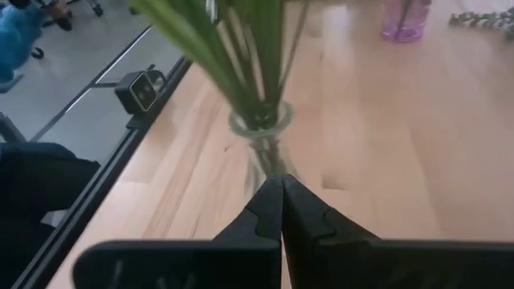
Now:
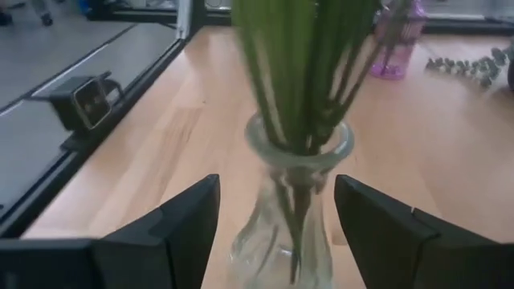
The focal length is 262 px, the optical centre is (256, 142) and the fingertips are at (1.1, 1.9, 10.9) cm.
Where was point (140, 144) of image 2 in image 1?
[181, 121]
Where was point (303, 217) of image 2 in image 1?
[275, 168]
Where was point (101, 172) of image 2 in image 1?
[155, 144]
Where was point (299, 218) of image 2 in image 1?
[273, 170]
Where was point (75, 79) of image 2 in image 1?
[130, 74]
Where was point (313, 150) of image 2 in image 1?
[271, 124]
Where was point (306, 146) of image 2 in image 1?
[265, 122]
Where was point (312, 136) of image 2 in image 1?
[267, 116]
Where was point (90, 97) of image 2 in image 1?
[142, 87]
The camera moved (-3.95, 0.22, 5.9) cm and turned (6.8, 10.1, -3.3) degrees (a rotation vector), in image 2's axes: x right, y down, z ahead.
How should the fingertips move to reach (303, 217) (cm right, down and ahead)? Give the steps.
In image 1: (275, 168)
Lens distortion: small
With the camera's turn undone = (275, 168) rotated by (-6.8, -10.1, 3.3) degrees = (226, 200)
Parallax in x = 226 − 303 = -77 px
Pixels from centre = 226 − 256 = -30 px
Depth = (focal length × move right − pixels from centre × move ahead) ÷ parallax = (262 × (-3.95) − (-30) × 5.9) ÷ (-77) = (-1034.9 − (-177)) ÷ (-77) = -857.9 ÷ (-77) = 11.1 cm
Right of the camera = (x − centre x) × depth ÷ focal length = (303 − 256) × 11.1 ÷ 262 = 2.0 cm
Down from the camera = (y − centre y) × depth ÷ focal length = (217 − 142) × 11.1 ÷ 262 = 3.2 cm
Offset = (right, down, depth) − fingertips = (2.0, 3.2, 11.1) − (1.1, 1.9, 10.9) = (0.9, 1.3, 0.2) cm
Between the fingers? maybe
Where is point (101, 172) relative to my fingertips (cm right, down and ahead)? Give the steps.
In image 1: (155, 144)
Lens distortion: small
With the camera's turn undone = (155, 144) rotated by (-6.8, -10.1, 3.3) degrees = (96, 169)
Parallax in x = 96 − 101 = -5 px, too small to triangulate
Estimated depth ≈ 24.4 cm
Right of the camera = (x − centre x) × depth ÷ focal length = (101 − 256) × 24.4 ÷ 262 = -14.4 cm
Down from the camera = (y − centre y) × depth ÷ focal length = (172 − 142) × 24.4 ÷ 262 = 2.8 cm
Offset = (right, down, depth) − fingertips = (-14.4, 2.8, 24.4) − (1.1, 1.9, 10.9) = (-15.5, 0.9, 13.5) cm
Between the fingers? no
